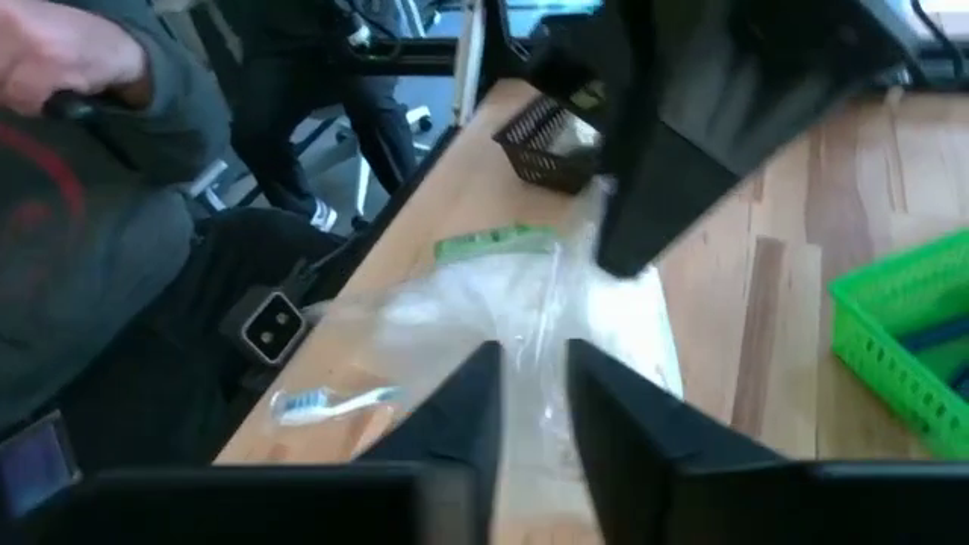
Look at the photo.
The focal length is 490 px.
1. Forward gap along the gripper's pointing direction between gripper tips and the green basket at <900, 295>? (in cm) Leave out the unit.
17.5
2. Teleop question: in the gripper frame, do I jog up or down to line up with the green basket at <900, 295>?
down
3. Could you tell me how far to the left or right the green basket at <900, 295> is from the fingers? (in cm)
right 23.5
